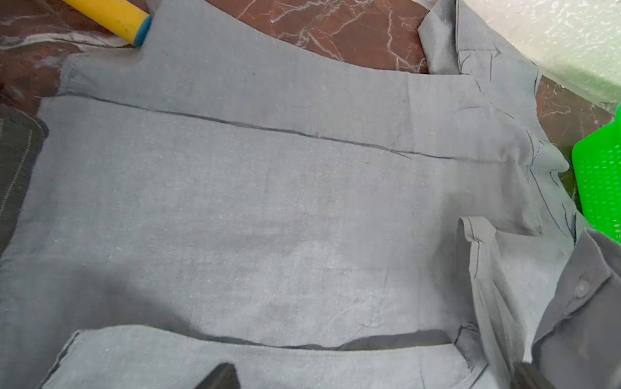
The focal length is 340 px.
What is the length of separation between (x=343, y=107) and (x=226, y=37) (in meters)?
0.122

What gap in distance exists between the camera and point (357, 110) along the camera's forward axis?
0.363m

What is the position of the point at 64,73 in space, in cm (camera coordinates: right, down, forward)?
(-16.3, -7.8, 27.0)

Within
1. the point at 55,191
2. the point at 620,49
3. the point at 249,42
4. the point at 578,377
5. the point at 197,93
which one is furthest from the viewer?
the point at 620,49

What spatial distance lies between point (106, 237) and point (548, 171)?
1.682 ft

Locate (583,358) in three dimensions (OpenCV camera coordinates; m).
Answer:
(0.168, 0.095, 0.183)

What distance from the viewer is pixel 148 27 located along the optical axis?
0.290 meters

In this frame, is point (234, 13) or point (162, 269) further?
point (234, 13)

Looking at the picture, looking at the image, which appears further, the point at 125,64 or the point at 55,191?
the point at 125,64

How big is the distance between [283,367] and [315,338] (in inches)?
1.30

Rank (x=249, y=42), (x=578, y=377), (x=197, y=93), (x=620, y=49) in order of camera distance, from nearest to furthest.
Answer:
(x=578, y=377) < (x=197, y=93) < (x=249, y=42) < (x=620, y=49)

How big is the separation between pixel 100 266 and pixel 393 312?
0.237m

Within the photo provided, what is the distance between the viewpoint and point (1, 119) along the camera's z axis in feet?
0.695

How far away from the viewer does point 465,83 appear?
0.397m

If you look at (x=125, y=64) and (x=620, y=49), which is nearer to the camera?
(x=125, y=64)

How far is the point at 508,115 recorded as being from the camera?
16.50 inches

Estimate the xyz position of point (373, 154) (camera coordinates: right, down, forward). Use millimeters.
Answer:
(69, -40, 357)

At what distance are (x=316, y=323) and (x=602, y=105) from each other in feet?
2.173

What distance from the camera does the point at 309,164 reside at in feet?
1.089

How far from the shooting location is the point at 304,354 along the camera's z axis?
0.293 metres

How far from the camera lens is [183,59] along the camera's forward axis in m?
0.292

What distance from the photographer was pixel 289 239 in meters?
0.309

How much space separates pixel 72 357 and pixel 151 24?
218 millimetres
